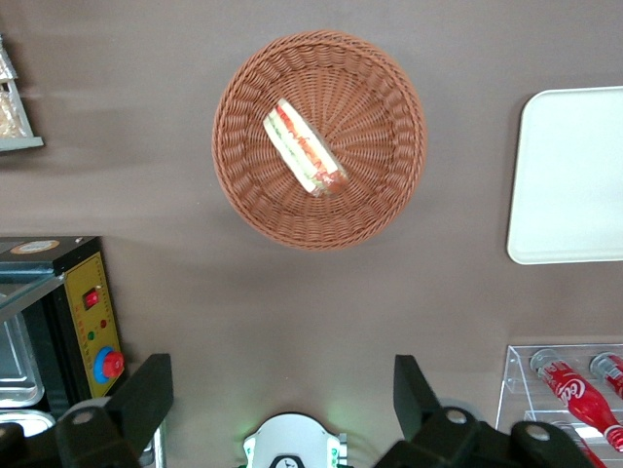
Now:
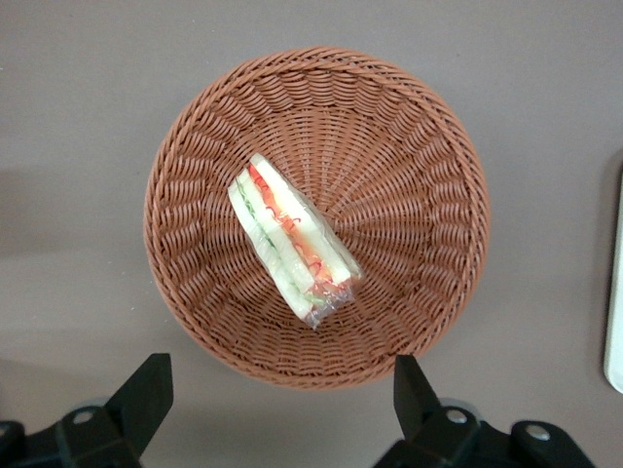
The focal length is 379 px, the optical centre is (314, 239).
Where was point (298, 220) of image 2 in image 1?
[308, 139]
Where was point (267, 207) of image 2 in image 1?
[289, 131]
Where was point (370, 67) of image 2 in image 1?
[353, 43]
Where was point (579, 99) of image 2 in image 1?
[495, 63]
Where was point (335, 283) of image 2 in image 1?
[328, 173]
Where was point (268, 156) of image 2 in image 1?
[288, 100]
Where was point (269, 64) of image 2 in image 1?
[291, 41]
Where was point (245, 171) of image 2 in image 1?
[274, 109]
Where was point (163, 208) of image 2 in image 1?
[223, 133]
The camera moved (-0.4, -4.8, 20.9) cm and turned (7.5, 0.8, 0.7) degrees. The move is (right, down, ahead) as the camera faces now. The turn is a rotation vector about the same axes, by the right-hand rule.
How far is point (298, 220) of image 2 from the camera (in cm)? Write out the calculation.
Same point in image 1: (308, 139)
Lens distortion: small
Without the rotation = (308, 139) rotated by (-7.5, -0.8, -0.7) degrees = (302, 191)
Shift in y = 191 − 220 = -29 px
Pixels from centre = 191 − 239 = -48 px
Depth = (focal length × move down − pixels from centre × move ahead) / shift = (379 × (-4.8) − (-48) × 20.9) / (-29) = (-1819.2 − (-1003.2)) / (-29) = -816 / (-29) = 28.1 cm
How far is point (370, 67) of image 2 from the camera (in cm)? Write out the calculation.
Same point in image 1: (353, 43)
Lens distortion: small
Without the rotation = (353, 43) rotated by (-7.5, -0.8, -0.7) degrees = (344, 102)
Shift in y = 102 − 67 = 35 px
Pixels from centre = 102 − 239 = -137 px
Depth = (focal length × move down − pixels from centre × move ahead) / shift = (379 × (-4.8) − (-137) × 20.9) / 35 = (-1819.2 − (-2863.3)) / 35 = 1044.1 / 35 = 29.8 cm
